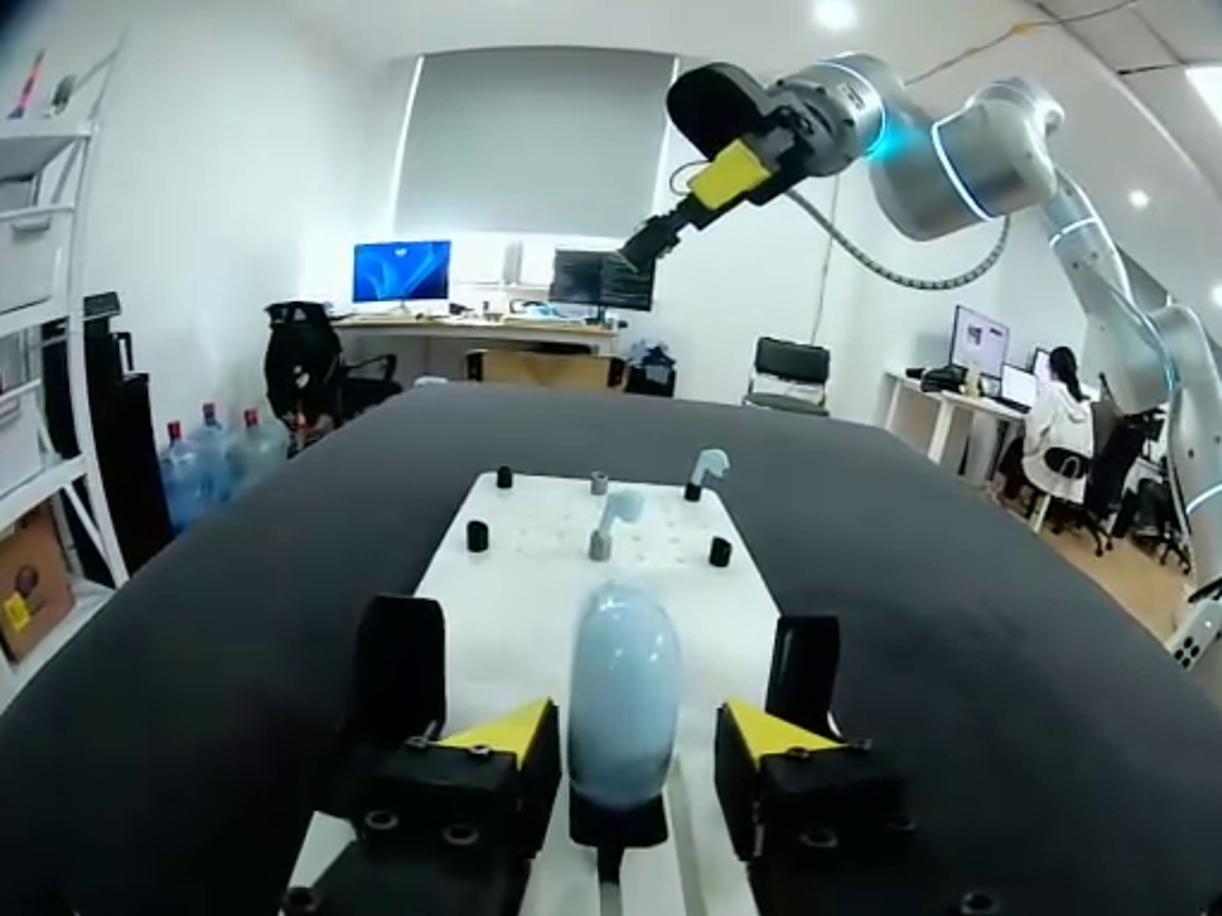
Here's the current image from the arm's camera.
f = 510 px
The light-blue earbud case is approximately 21 mm in width.
